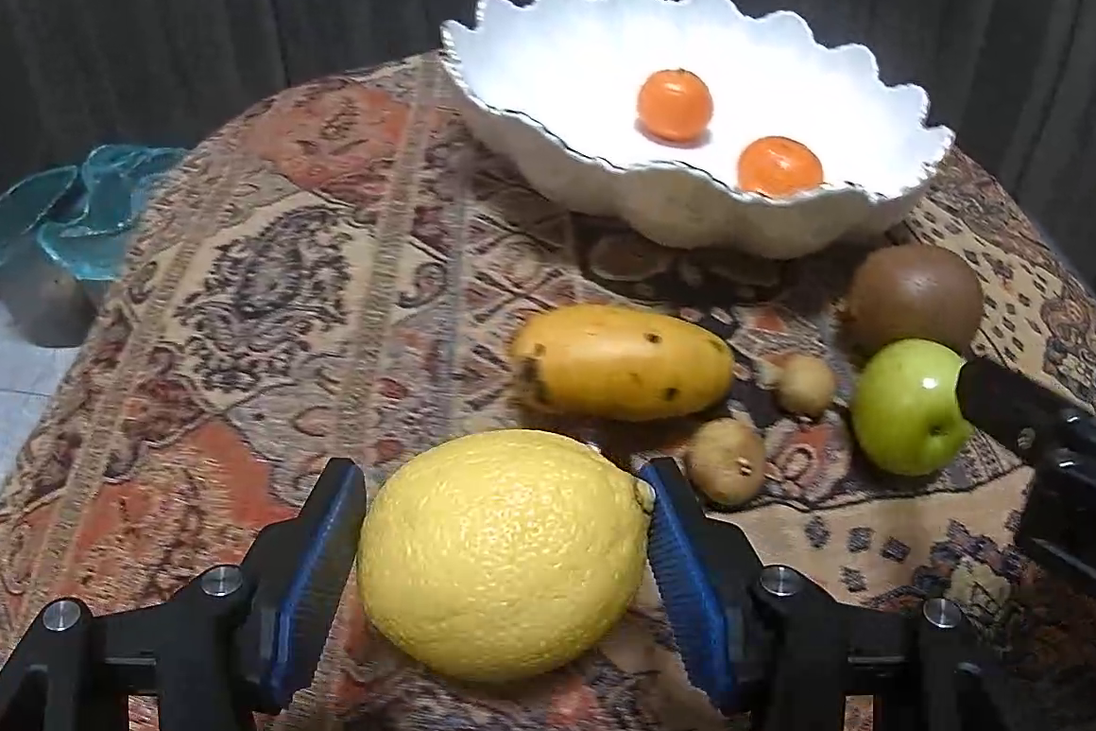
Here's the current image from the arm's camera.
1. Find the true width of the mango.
3.4 cm
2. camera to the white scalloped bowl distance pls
20.5 cm
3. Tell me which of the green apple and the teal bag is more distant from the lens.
The teal bag
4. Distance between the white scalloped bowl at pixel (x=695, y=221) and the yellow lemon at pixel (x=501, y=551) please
15.4 cm
